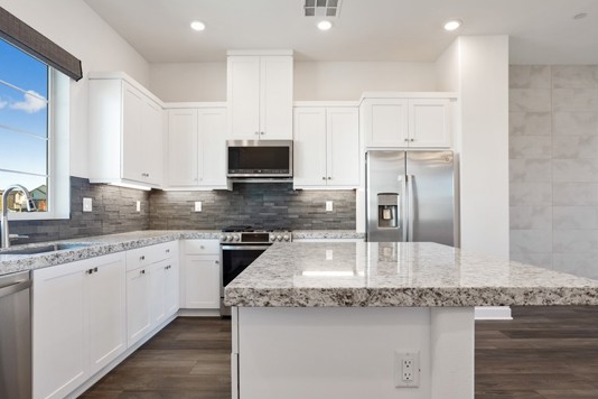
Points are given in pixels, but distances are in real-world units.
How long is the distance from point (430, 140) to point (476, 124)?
0.46 metres

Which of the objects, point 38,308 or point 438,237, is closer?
point 38,308

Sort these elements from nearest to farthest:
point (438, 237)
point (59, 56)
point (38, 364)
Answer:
point (38, 364) → point (59, 56) → point (438, 237)

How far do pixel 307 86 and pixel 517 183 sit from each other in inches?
112

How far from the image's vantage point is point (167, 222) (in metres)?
4.20

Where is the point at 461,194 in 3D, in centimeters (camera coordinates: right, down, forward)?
(165, -5, 350)

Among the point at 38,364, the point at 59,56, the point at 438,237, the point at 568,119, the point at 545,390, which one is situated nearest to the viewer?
the point at 38,364

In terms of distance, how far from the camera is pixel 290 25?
3.36 m

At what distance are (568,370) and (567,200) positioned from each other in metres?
2.66

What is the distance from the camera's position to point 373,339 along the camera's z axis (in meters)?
1.02

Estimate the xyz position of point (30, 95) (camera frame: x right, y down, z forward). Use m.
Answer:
(-1.95, -0.75, 2.59)

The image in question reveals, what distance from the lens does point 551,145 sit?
4.25 m

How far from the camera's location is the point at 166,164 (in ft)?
12.9

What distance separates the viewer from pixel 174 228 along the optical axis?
4209 mm

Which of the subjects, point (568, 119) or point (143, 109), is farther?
point (568, 119)

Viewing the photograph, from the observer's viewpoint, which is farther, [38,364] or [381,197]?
[381,197]

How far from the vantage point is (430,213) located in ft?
11.3

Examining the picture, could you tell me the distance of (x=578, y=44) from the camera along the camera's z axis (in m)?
3.76

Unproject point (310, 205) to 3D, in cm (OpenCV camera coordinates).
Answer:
(14, 8, 416)

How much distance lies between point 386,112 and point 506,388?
2.61 metres

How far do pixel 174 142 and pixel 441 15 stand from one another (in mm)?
2979

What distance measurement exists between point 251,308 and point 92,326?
1.63 m

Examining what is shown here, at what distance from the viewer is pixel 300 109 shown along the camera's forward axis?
389 cm
